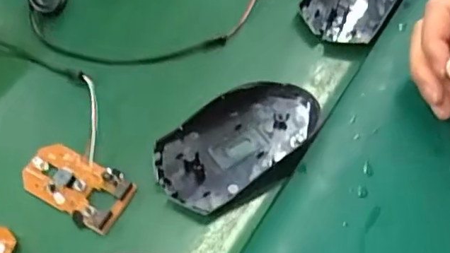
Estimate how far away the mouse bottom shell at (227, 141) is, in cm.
35.0
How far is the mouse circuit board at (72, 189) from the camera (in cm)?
33.2
